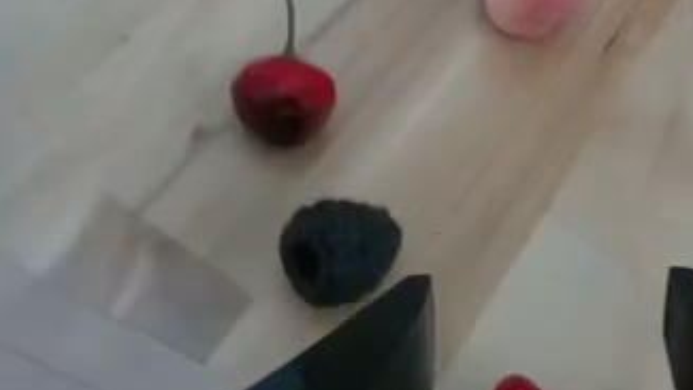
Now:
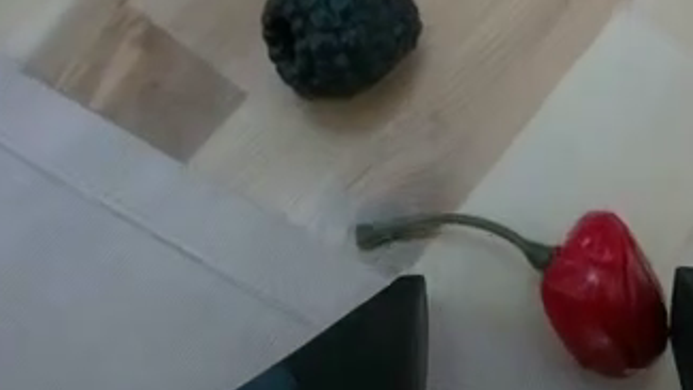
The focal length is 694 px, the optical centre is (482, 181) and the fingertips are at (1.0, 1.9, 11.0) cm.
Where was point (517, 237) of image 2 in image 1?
out of view
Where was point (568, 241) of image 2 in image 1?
out of view
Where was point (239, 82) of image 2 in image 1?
[248, 287]
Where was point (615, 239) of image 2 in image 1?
out of view
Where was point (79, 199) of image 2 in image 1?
out of view
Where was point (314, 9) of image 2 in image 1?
[338, 243]
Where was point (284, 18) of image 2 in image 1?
[312, 249]
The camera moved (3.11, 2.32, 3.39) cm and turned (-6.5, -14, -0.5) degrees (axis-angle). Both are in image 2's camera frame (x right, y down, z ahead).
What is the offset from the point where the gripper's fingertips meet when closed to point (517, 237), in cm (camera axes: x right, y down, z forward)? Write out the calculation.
In image 1: out of view, so can't triangulate
Depth by eye ≈ 12.0 cm
Right of the camera = (x - centre x) × depth / focal length = (517 - 482) × 12.0 / 694 = 0.6 cm
Down from the camera = (y - centre y) × depth / focal length = (237 - 181) × 12.0 / 694 = 1.0 cm
Offset = (right, down, depth) - fingertips = (0.6, 1.0, 12.0) - (1.0, 1.9, 11.0) = (-0.4, -0.9, 1.0) cm
Between the fingers? maybe
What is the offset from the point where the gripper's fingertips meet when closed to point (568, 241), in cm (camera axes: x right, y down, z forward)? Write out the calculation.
In image 1: out of view, so can't triangulate
Depth by eye ≈ 11.2 cm
Right of the camera = (x - centre x) × depth / focal length = (568 - 482) × 11.2 / 694 = 1.4 cm
Down from the camera = (y - centre y) × depth / focal length = (241 - 181) × 11.2 / 694 = 1.0 cm
Offset = (right, down, depth) - fingertips = (1.4, 1.0, 11.2) - (1.0, 1.9, 11.0) = (0.4, -0.9, 0.2) cm
Between the fingers? maybe
